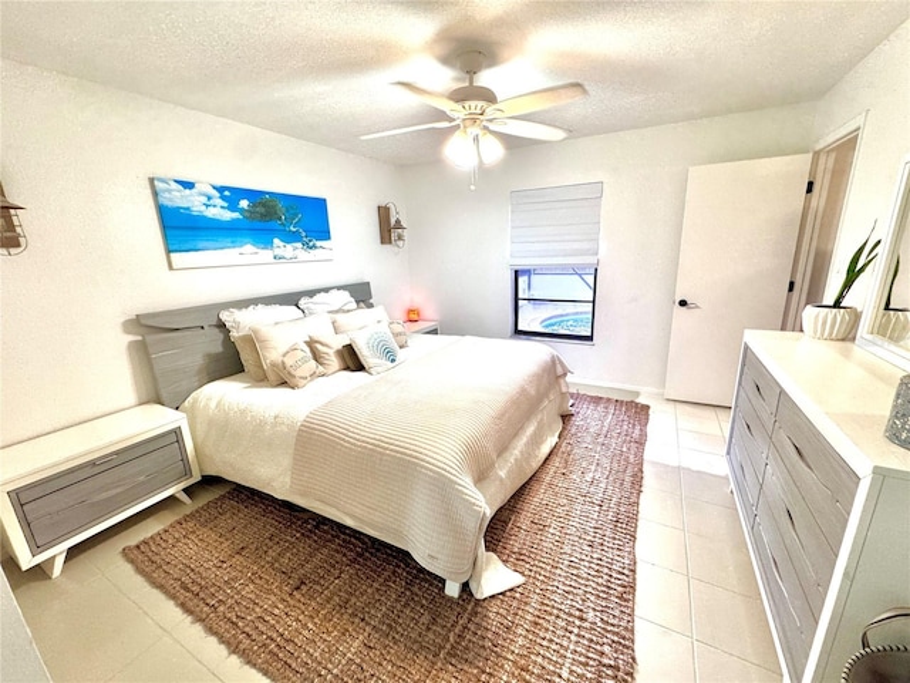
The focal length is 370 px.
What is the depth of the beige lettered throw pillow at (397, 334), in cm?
311.5
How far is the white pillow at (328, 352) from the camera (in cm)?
256.4
